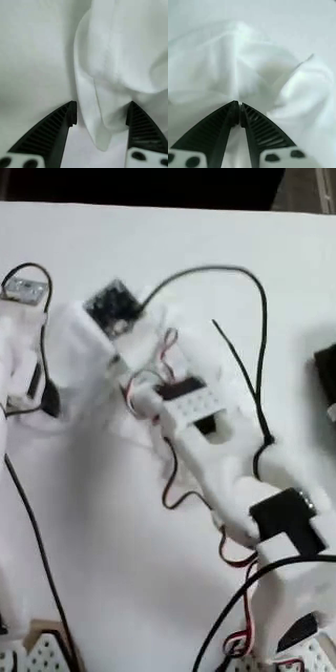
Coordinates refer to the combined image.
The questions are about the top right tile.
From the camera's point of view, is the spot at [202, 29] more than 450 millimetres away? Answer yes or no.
no
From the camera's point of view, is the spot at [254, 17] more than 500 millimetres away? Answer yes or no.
no
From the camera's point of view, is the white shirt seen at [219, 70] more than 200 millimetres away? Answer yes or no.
no
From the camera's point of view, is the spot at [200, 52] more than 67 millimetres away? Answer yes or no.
yes
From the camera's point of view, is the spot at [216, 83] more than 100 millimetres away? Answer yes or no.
yes
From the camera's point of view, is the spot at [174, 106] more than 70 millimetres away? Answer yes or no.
yes
